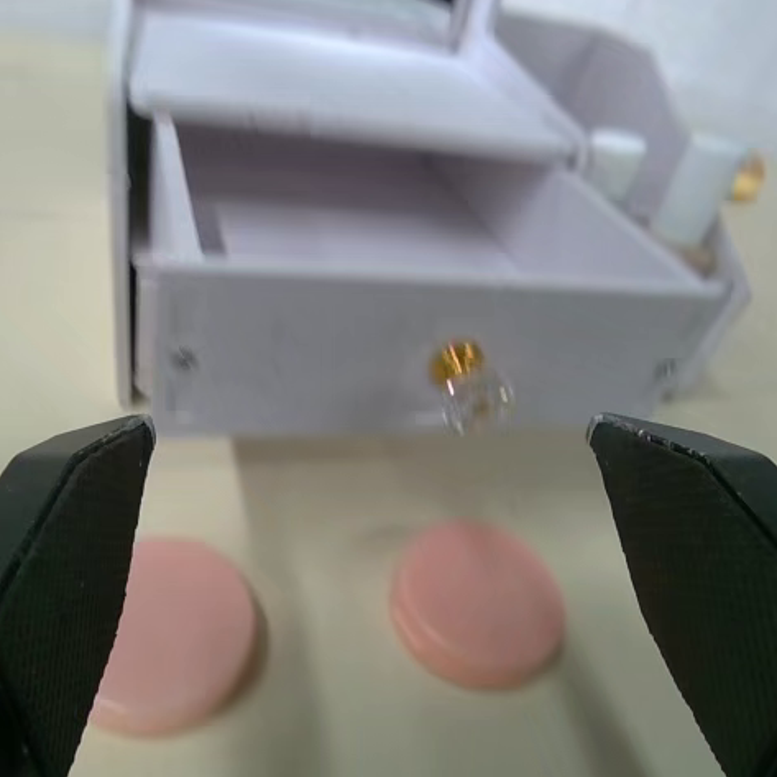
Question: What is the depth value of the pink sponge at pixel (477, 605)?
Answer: Approximately 20.0 cm

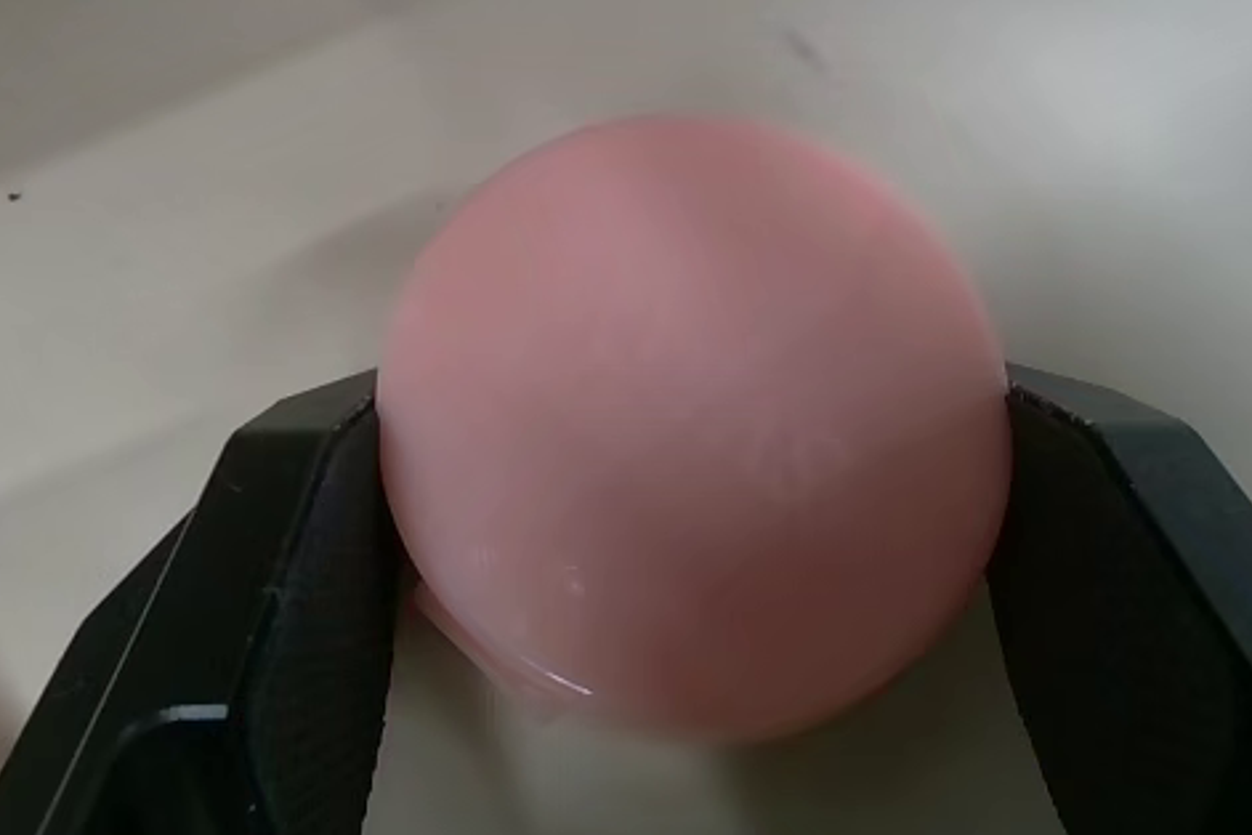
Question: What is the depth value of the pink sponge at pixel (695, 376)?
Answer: Approximately 8.7 cm

